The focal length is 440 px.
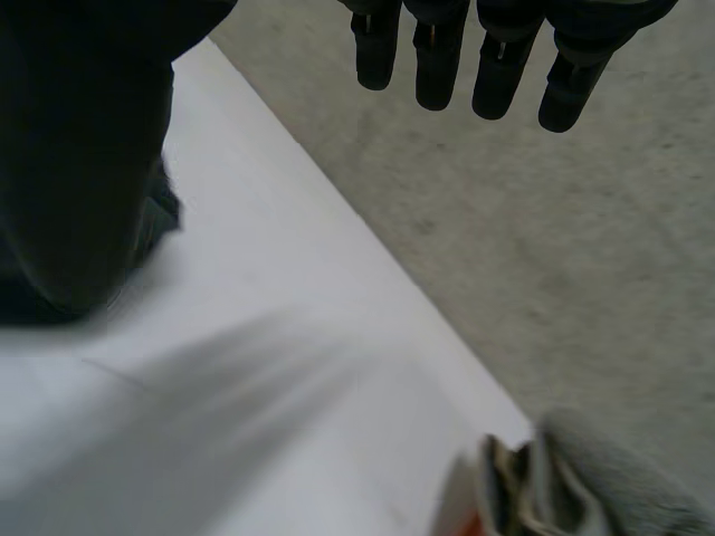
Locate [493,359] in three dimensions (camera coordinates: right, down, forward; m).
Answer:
(0.211, 0.143, 0.664)

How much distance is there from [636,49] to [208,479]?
65.3 centimetres

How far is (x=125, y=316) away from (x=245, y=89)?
57.4cm

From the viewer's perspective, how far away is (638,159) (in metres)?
0.556

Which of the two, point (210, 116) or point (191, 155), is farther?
point (210, 116)

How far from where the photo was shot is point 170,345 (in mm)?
278

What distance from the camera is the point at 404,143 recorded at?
2.226 feet

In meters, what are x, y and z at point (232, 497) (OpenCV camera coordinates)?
(-0.066, 0.128, 0.240)

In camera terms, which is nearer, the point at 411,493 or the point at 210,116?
the point at 411,493

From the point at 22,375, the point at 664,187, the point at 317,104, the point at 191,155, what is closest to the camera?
the point at 22,375

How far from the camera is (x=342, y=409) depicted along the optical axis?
1.167 ft

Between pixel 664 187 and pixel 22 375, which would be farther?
pixel 664 187

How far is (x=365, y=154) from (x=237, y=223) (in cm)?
33.7

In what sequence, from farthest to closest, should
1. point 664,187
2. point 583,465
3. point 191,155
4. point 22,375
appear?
point 664,187, point 191,155, point 583,465, point 22,375

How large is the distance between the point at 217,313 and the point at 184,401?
0.082m

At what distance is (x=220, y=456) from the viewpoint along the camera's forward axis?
0.826 feet

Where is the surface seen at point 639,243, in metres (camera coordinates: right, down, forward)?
(0.371, -0.027, 0.567)

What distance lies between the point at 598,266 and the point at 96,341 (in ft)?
1.928

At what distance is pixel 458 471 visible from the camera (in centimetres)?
41.5

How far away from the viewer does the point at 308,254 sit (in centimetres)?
49.4

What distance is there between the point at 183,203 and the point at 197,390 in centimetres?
18.4

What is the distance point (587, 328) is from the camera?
23.83 inches

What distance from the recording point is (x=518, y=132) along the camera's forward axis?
61.0 cm
